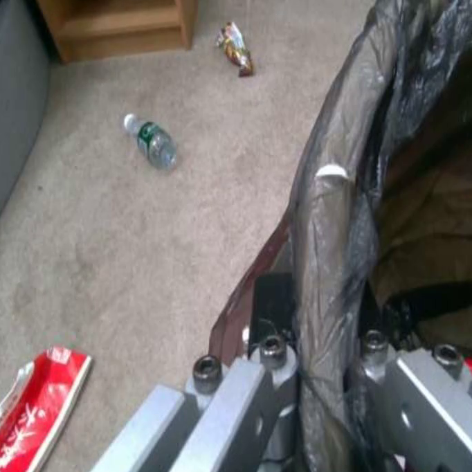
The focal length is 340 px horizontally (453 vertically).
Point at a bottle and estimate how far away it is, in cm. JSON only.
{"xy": [156, 146], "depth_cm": 71.9}
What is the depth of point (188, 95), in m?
0.879
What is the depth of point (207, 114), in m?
0.836
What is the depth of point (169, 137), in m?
0.744
